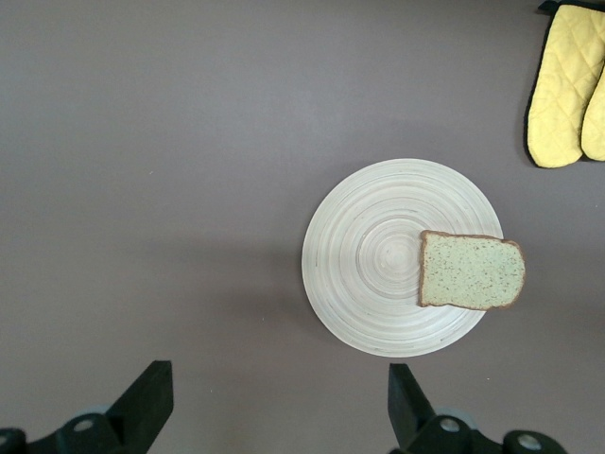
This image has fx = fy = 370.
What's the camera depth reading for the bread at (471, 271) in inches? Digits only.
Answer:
20.8
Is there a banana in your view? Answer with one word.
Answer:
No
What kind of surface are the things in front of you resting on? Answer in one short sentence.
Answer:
They are resting on a plain, smooth grey surface.
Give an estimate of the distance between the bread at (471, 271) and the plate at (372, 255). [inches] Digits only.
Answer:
5.6
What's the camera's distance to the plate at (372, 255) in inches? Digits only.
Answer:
22.1
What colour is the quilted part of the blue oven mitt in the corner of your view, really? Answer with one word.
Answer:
Yellow
